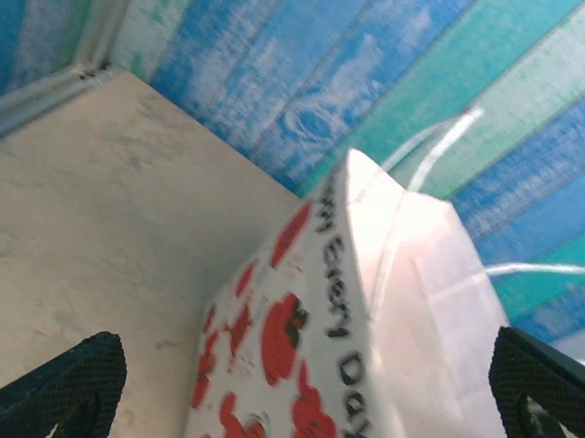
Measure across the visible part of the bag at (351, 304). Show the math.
Real span ≈ 27.9 cm
Edges: (209, 305), (499, 304)
Span in the image = sqrt((499 - 209)^2 + (305 - 304)^2) = 290 px
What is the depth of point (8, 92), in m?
0.503
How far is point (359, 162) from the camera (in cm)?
28.7
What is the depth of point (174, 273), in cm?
45.2
